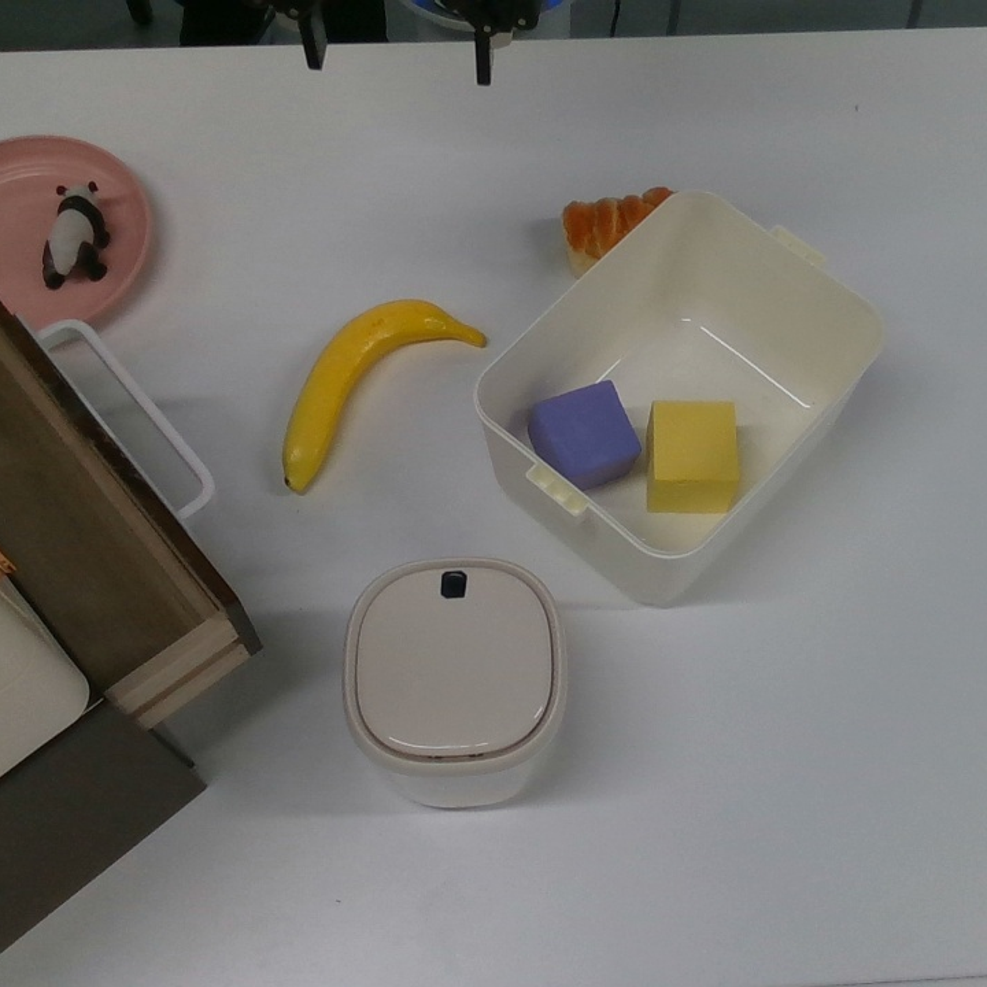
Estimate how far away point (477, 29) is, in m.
0.63
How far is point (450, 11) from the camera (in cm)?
61.6
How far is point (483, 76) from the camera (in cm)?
66.4
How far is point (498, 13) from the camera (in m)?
0.63
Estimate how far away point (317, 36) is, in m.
0.66
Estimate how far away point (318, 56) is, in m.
0.67
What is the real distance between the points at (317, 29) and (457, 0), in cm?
9.2
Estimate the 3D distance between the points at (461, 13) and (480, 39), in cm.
2.0
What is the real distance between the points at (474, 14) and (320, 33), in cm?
9.5
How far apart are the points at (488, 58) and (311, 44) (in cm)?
9.4
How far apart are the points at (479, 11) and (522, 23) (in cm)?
2.3
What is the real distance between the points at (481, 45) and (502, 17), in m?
0.02
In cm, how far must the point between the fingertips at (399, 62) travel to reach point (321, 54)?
4.2
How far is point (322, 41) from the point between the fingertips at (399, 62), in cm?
4.3
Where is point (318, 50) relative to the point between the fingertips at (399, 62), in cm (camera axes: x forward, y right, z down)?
-1.0, -4.2, -0.3
